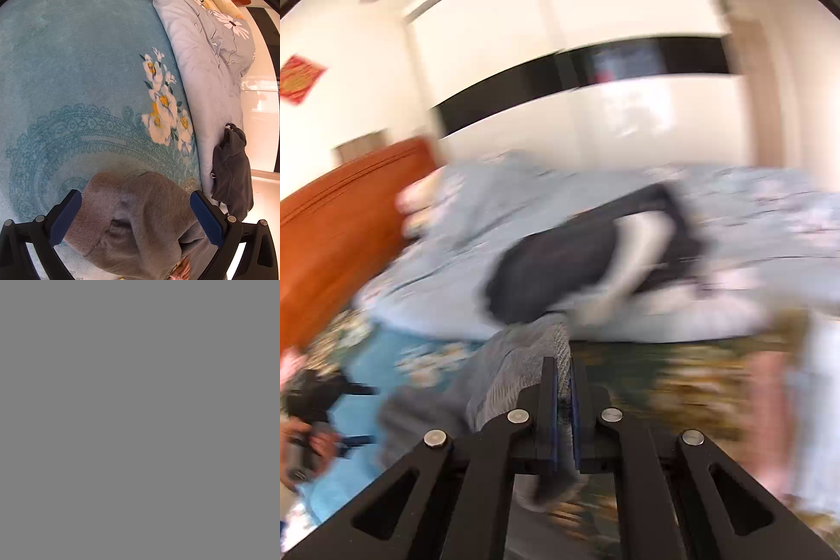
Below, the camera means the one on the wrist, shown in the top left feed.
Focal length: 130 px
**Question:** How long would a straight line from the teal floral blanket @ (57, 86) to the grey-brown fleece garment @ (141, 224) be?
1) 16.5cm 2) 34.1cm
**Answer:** 1

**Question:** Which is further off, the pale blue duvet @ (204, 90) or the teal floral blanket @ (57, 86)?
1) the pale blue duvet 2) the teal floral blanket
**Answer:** 1

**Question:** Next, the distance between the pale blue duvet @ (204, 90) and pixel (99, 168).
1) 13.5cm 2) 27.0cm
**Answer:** 2

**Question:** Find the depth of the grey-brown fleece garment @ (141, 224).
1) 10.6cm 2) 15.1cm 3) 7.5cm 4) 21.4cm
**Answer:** 1

